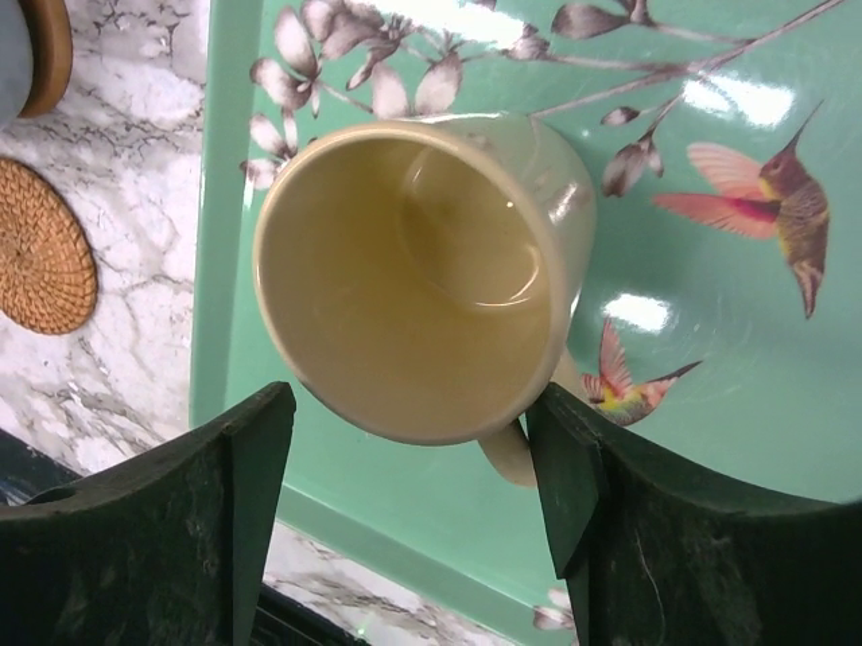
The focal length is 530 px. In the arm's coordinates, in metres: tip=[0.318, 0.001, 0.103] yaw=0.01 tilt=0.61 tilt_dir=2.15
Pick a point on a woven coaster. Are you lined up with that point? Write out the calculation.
Woven coaster: pixel (46, 256)
Going straight down, the gripper lands at: (409, 390)
Error right in the picture ~ -0.261 m
Error up in the picture ~ -0.003 m
Picture right, in the arm's axes = (cos(yaw), sin(yaw)) = (cos(0.01), sin(0.01)) = (1.000, 0.010)
Picture up, in the arm's axes = (-sin(yaw), cos(yaw)) = (-0.010, 1.000)
Move = error right * picture right + error up * picture up = -0.261 * (1.000, 0.010) + (-0.003) * (-0.010, 1.000) = (-0.261, -0.006) m
New position = tip + move = (0.318, 0.001) + (-0.261, -0.006) = (0.057, -0.005) m
Length of the move = sqrt((-0.261)**2 + (-0.006)**2) = 0.261 m
Lined up (within 0.02 m)? 0.261 >= 0.02, so no
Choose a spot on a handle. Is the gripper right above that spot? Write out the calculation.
Handle: pixel (504, 447)
Going straight down, the gripper lands at: (409, 390)
Error right in the picture ~ 0.026 m
Error up in the picture ~ -0.019 m
Picture right, in the arm's axes = (cos(yaw), sin(yaw)) = (cos(0.01), sin(0.01)) = (1.000, 0.010)
Picture up, in the arm's axes = (-sin(yaw), cos(yaw)) = (-0.010, 1.000)
Move = error right * picture right + error up * picture up = 0.026 * (1.000, 0.010) + (-0.019) * (-0.010, 1.000) = (0.026, -0.019) m
New position = tip + move = (0.318, 0.001) + (0.026, -0.019) = (0.344, -0.018) m
Length of the move = sqrt(0.026**2 + (-0.019)**2) = 0.032 m
Lined up (within 0.02 m)? 0.032 >= 0.02, so no
